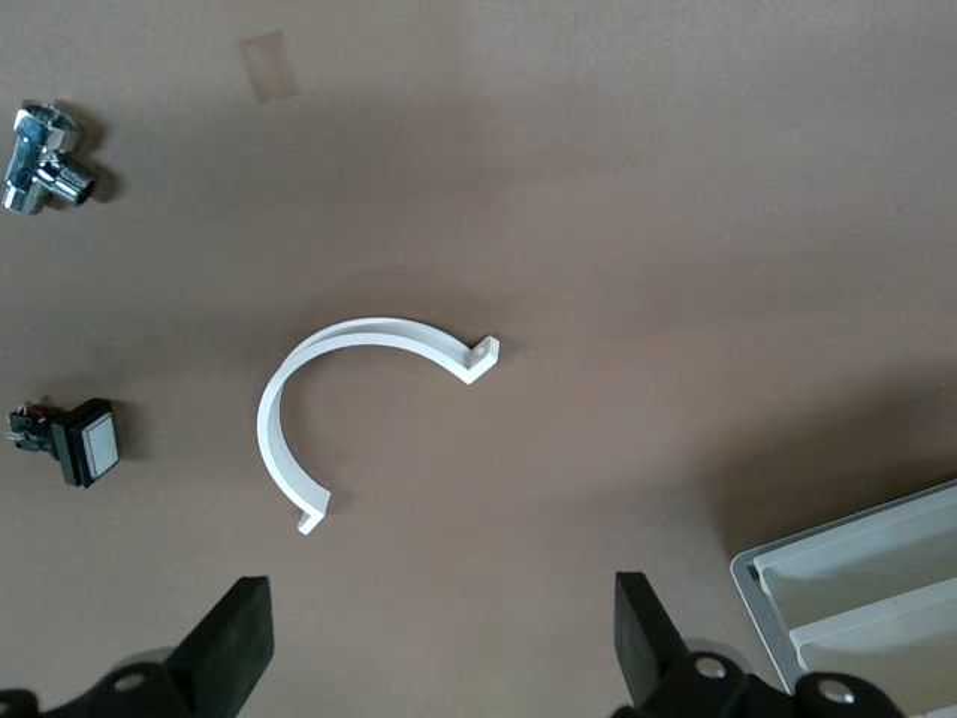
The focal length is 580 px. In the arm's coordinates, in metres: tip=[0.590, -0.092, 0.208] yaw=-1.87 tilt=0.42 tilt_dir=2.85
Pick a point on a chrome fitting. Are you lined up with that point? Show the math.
Chrome fitting: pixel (41, 157)
Spot straight below the gripper: (464, 295)
Gap right in the image ≈ -0.215 m
Gap up in the image ≈ 0.086 m
Image right, in the arm's axes = (cos(yaw), sin(yaw)) = (cos(-1.87), sin(-1.87)) = (-0.295, -0.956)
Image up, in the arm's axes = (-sin(yaw), cos(yaw)) = (0.956, -0.295)
Move = gap right × image right + gap up × image up = -0.215 × (-0.295, -0.956) + 0.086 × (0.956, -0.295) = (0.146, 0.180) m
Target = tip + move = (0.590, -0.092) + (0.146, 0.180) = (0.736, 0.088) m
Length of the move = √(0.146² + 0.180²) = 0.232 m
Lined up (within 0.02 m)? 0.232 ≥ 0.02, so no
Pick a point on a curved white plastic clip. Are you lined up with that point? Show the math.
Curved white plastic clip: pixel (272, 427)
Spot straight below the gripper: (464, 295)
Gap right in the image ≈ -0.127 m
Gap up in the image ≈ -0.085 m
Image right, in the arm's axes = (cos(yaw), sin(yaw)) = (cos(-1.87), sin(-1.87)) = (-0.295, -0.956)
Image up, in the arm's axes = (-sin(yaw), cos(yaw)) = (0.956, -0.295)
Move = gap right × image right + gap up × image up = -0.127 × (-0.295, -0.956) + (-0.085) × (0.956, -0.295) = (-0.044, 0.146) m
Target = tip + move = (0.590, -0.092) + (-0.044, 0.146) = (0.546, 0.054) m
Length of the move = √((-0.044)² + 0.146²) = 0.152 m
Lined up (within 0.02 m)? 0.152 ≥ 0.02, so no
